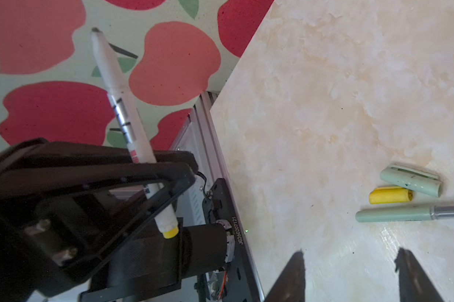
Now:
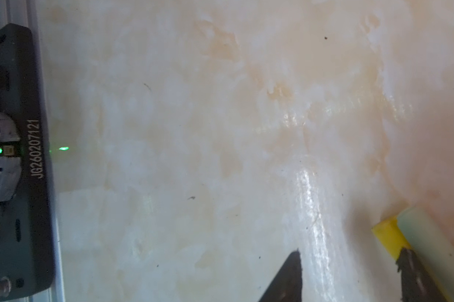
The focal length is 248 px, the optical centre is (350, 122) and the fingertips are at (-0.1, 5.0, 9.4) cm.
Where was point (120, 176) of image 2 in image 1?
[278, 218]
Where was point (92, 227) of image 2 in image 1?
[271, 252]
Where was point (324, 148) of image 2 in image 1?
[356, 150]
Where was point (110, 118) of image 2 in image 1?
[267, 194]
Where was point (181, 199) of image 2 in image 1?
[307, 209]
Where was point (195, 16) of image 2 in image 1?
[292, 130]
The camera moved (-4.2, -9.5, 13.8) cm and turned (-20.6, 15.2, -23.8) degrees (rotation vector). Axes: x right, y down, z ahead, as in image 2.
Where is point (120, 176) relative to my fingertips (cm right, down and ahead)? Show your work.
In image 1: (278, 218)
Lens distortion: small, but non-square pixels can throw off triangulation
Depth by eye ≈ 16.6 cm
Right of the camera ≈ -15.4 cm
Down from the camera ≈ 3.4 cm
From the fingertips = (right, down, depth) − fingertips = (-15.4, 3.4, 16.6) − (-0.1, 5.0, 9.4) = (-15.3, -1.6, 7.2) cm
Between the fingers? no
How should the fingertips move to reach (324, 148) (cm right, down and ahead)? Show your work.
In image 1: (356, 150)
Lens distortion: small
With the camera's turn undone = (356, 150) rotated by (20.6, -15.2, 23.8) degrees = (296, 47)
Shift in y = 47 − 148 = -101 px
Pixels from centre = 47 − 122 = -75 px
Depth = (focal length × move down − pixels from centre × move ahead) ÷ shift = (248 × (-9.5) − (-75) × 13.8) ÷ (-101) = (-2356 − (-1035)) ÷ (-101) = -1321 ÷ (-101) = 13.1 cm
Right of the camera = (x − centre x) × depth ÷ focal length = (324 − 350) × 13.1 ÷ 248 = -1.4 cm
Down from the camera = (y − centre y) × depth ÷ focal length = (148 − 122) × 13.1 ÷ 248 = 1.4 cm
From the fingertips = (right, down, depth) − fingertips = (-1.4, 1.4, 13.1) − (-0.1, 5.0, 9.4) = (-1.3, -3.6, 3.7) cm
Between the fingers? no
